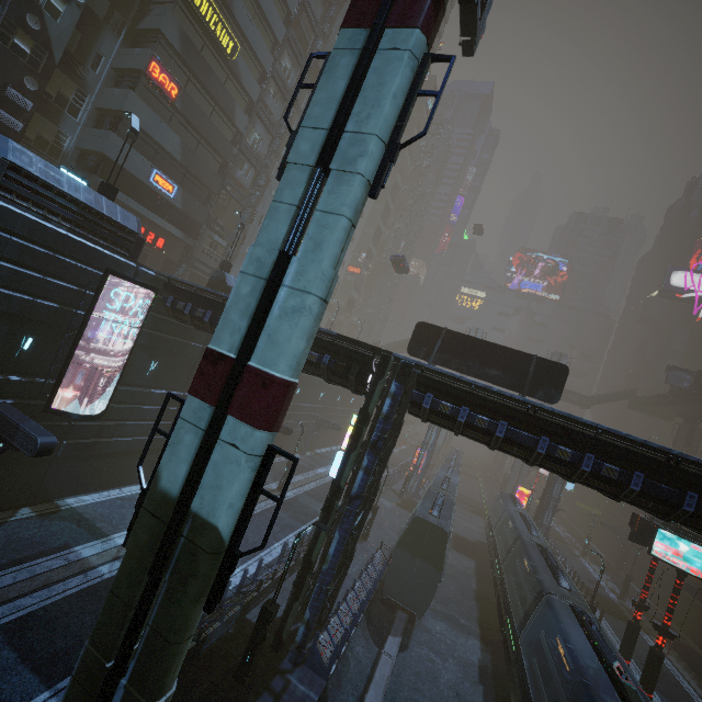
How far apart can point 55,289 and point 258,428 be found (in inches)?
506

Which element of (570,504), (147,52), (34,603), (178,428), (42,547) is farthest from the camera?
(570,504)

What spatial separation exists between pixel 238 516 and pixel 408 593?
16449 mm

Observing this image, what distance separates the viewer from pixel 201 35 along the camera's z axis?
25.5m

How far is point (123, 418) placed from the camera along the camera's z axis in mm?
18594

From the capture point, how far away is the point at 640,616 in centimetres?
1867

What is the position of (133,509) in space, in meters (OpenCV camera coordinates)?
(-11.50, 8.37, 18.53)

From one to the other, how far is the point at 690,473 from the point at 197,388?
45.1ft

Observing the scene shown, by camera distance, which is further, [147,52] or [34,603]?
[147,52]

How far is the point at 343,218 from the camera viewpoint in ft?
23.8

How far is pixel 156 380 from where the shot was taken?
1994 centimetres

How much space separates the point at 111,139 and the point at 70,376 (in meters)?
16.3

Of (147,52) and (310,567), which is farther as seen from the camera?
(147,52)

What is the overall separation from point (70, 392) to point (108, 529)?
21.6 ft

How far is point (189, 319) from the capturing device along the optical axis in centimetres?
1770

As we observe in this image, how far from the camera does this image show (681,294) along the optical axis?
217 feet

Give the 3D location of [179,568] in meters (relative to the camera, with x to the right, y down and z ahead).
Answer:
(-3.35, 4.25, 6.86)

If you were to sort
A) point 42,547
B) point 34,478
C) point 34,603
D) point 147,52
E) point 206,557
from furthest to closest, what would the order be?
1. point 147,52
2. point 34,478
3. point 42,547
4. point 34,603
5. point 206,557

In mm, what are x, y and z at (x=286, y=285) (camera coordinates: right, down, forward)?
(-1333, -1355, 7289)

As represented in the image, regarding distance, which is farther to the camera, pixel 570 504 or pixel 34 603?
pixel 570 504

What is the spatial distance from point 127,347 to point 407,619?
20.5 meters

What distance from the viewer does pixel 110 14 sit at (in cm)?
2273

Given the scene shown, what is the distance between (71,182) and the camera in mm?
14062
